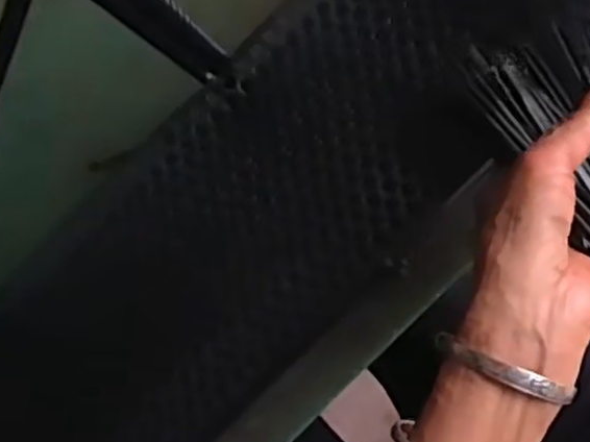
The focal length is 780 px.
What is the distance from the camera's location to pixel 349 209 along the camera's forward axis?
0.416 meters

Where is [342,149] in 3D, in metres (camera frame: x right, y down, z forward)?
(0.027, -0.038, 0.423)

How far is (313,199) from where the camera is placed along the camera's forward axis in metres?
0.423

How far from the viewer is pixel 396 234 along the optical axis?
40.7 cm

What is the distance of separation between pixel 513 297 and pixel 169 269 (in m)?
0.205

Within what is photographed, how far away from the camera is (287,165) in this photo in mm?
429

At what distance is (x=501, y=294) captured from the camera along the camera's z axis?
309 mm

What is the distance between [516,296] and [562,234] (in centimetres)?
3.8

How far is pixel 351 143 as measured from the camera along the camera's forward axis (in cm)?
42.1

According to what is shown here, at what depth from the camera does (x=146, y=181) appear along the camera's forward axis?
0.452 m

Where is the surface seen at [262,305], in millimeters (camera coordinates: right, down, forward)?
(-17, 47, 425)

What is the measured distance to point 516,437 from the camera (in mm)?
308

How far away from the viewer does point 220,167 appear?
1.437 ft

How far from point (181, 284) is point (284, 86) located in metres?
0.123

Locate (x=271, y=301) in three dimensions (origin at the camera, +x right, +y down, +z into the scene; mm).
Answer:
(-12, 44, 424)
